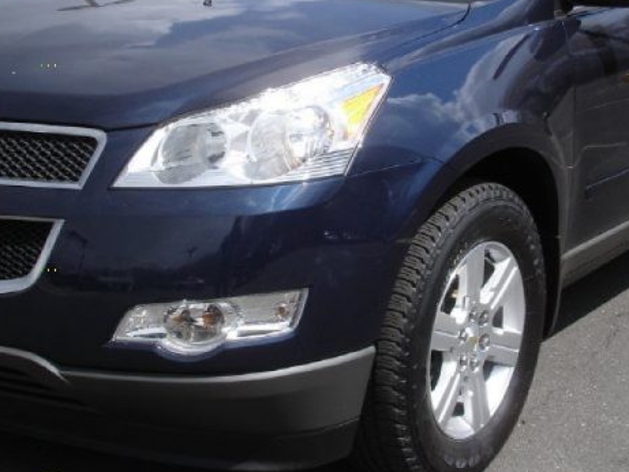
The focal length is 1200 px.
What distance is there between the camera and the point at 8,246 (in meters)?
2.80

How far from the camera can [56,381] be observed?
279cm

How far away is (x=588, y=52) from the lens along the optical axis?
378 centimetres

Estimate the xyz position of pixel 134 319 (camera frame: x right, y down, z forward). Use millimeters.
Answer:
(-408, 190, 2735)

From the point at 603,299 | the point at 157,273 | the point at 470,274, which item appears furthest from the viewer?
the point at 603,299

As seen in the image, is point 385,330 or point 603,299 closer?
point 385,330

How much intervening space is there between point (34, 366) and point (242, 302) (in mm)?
505

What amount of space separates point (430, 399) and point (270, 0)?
1.28 metres

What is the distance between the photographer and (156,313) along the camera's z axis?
2.73 metres

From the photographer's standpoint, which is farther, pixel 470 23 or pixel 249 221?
pixel 470 23

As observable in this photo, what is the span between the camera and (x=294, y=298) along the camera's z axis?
2769 mm

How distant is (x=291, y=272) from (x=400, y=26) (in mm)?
871

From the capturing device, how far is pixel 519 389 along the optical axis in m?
3.57

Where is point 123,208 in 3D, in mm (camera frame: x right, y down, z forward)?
(-431, -63, 2716)

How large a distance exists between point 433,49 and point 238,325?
0.96 meters

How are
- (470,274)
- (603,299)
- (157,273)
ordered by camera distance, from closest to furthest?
1. (157,273)
2. (470,274)
3. (603,299)

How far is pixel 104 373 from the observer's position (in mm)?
2756

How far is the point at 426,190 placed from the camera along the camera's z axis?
2994 millimetres

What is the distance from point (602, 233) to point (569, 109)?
625mm

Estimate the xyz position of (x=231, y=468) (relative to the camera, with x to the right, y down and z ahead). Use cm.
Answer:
(-20, 56, 290)

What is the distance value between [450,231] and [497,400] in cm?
66

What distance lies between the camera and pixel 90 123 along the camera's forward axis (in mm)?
2788

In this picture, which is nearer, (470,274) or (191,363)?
(191,363)
